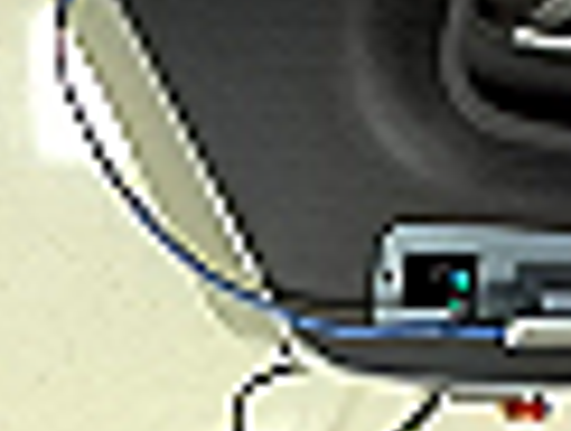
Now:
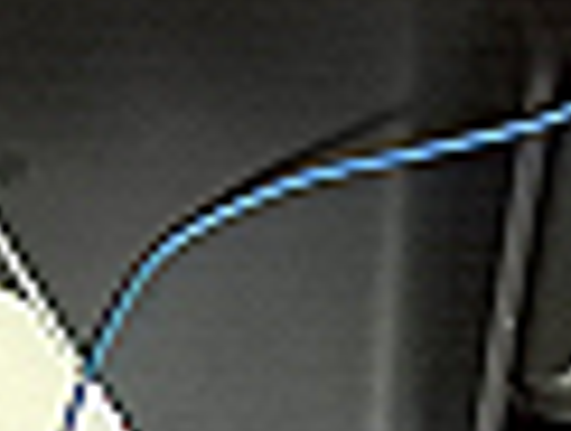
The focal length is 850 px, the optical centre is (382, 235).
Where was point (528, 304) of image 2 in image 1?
out of view
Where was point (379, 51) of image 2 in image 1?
out of view
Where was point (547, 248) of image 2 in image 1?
out of view
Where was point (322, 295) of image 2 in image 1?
out of view
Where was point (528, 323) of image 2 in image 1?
out of view
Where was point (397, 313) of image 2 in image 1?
out of view
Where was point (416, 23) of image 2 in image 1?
out of view
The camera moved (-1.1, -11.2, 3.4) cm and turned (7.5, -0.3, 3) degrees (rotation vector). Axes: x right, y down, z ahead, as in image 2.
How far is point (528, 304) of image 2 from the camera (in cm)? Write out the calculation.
In image 1: out of view, so can't triangulate
Estimated depth ≈ 30.9 cm
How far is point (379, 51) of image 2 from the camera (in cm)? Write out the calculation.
In image 1: out of view, so can't triangulate
Estimated depth ≈ 32.5 cm
